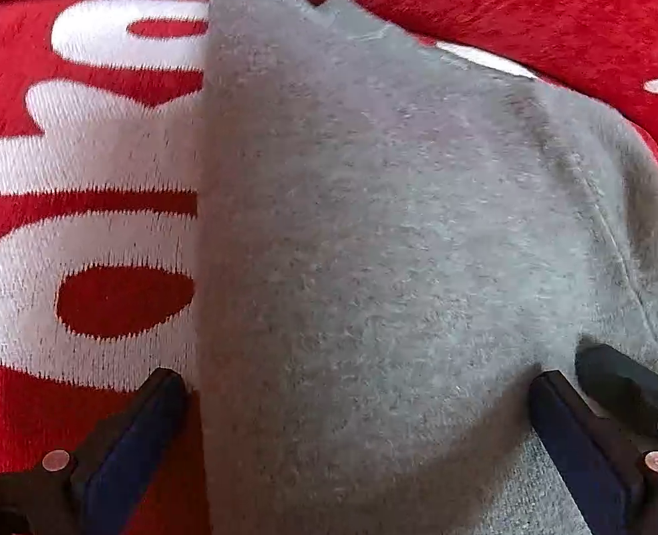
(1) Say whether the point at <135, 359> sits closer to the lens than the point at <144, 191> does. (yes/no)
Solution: yes
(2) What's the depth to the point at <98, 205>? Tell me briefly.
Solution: It's about 124 mm away.
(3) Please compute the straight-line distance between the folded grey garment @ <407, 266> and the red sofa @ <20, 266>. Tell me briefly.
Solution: Roughly 123 mm.
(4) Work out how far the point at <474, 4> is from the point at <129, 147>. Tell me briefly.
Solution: Roughly 177 mm.
